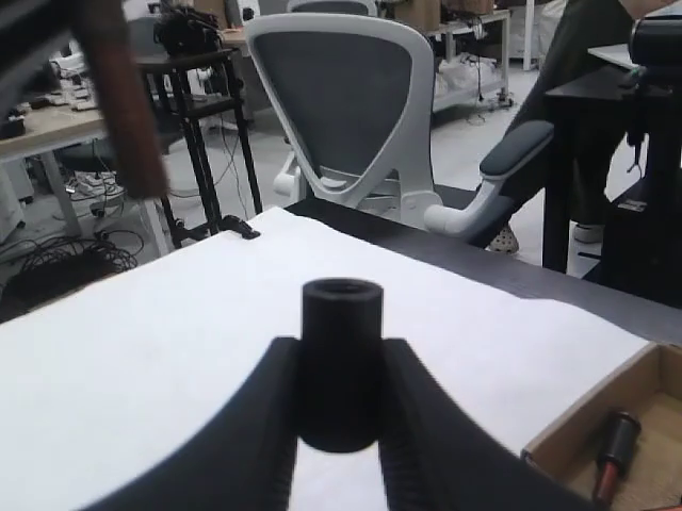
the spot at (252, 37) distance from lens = 112.2 centimetres.
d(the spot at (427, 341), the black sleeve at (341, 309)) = 39.3 centimetres.
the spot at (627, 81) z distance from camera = 120.0 centimetres.
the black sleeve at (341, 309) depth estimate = 10.4 centimetres.
